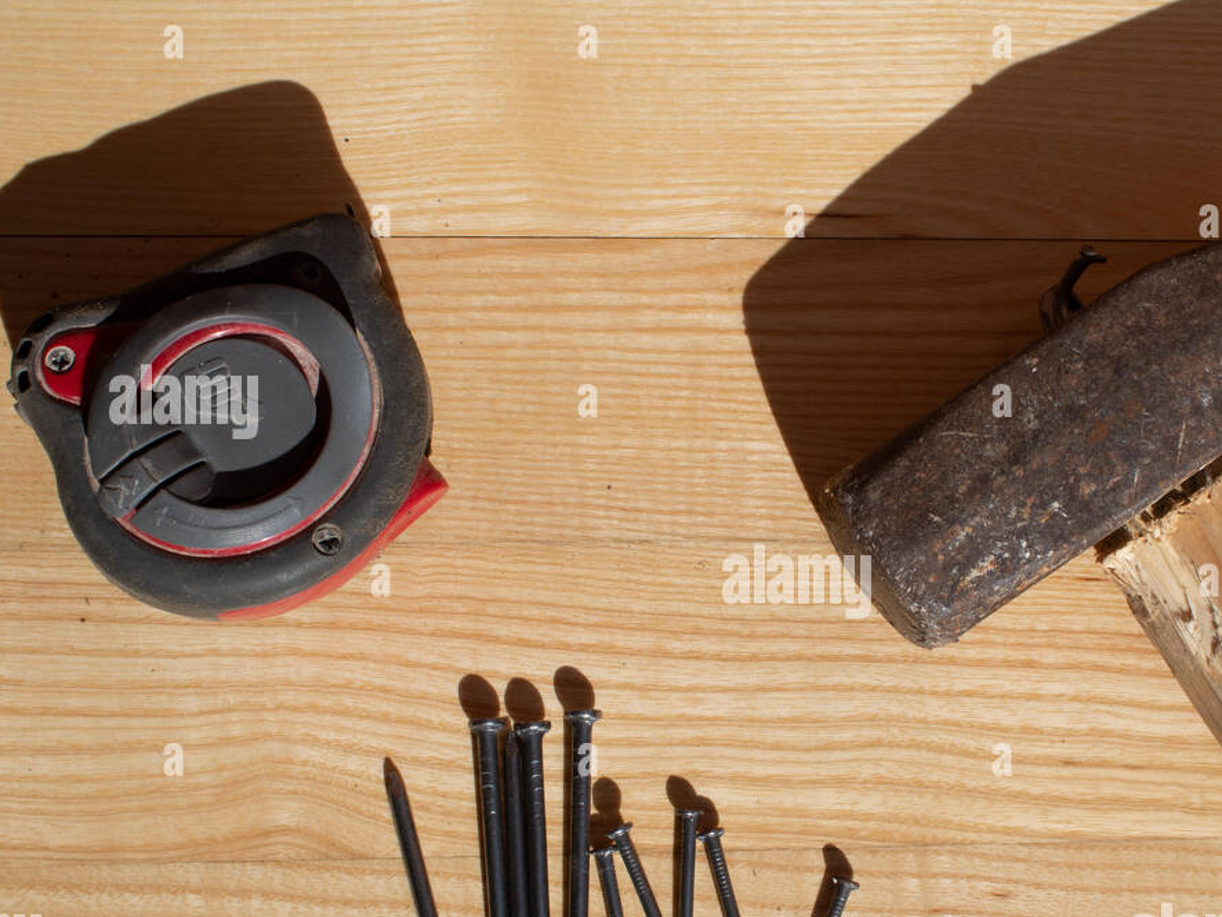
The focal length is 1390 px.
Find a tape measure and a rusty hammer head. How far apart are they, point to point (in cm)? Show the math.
Tape measure: pixel (235, 421), depth ≈ 25.2 cm
Rusty hammer head: pixel (1106, 410), depth ≈ 24.4 cm
Difference across the image ≈ 15.5 cm
Depth difference = 25.2 − 24.4 = 0.8 cm
Straight-line distance = √(difference across the image² + depth difference²) = √(15.5² + 0.8²) = 15.5 cm
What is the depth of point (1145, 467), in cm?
24.3
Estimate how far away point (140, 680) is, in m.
0.279
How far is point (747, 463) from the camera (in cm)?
28.3
